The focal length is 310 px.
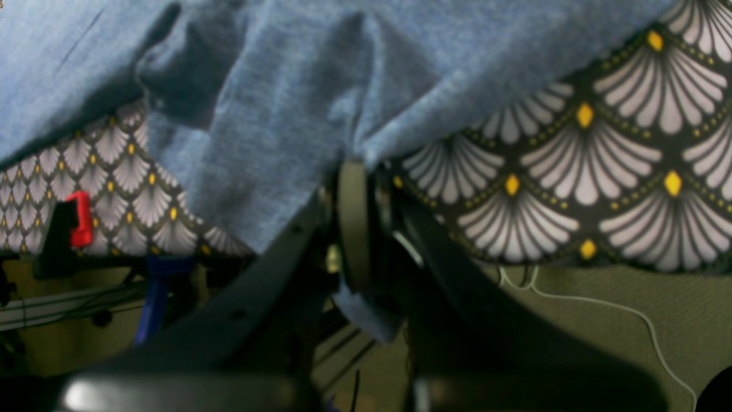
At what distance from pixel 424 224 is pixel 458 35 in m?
0.068

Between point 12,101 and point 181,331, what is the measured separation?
0.306 meters

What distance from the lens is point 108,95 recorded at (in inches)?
7.01

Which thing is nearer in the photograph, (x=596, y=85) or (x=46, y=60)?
(x=596, y=85)

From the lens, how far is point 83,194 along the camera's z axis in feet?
0.610

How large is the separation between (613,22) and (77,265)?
29.0 cm

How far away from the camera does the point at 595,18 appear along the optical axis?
91 mm

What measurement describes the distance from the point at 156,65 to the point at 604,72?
18.5cm

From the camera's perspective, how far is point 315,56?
114 millimetres

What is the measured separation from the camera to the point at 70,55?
0.197 meters

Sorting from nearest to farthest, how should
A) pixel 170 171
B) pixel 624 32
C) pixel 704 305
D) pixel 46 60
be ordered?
pixel 624 32
pixel 170 171
pixel 46 60
pixel 704 305

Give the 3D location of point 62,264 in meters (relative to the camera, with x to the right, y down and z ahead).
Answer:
(-0.188, 0.036, 0.191)

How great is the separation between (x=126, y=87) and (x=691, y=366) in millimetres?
868

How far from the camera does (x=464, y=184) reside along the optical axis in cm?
11.0

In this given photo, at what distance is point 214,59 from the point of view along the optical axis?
0.148m

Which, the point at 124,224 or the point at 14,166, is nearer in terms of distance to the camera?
the point at 124,224

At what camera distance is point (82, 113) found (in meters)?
0.187

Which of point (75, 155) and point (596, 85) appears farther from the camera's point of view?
point (75, 155)

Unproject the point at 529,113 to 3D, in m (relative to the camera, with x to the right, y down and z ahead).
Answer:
(0.052, -0.030, 0.100)

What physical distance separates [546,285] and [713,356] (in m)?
0.281

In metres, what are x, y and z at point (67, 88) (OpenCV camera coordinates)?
(-0.187, -0.074, 0.192)

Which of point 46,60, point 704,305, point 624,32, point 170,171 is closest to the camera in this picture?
point 624,32

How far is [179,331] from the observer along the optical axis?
0.175 ft
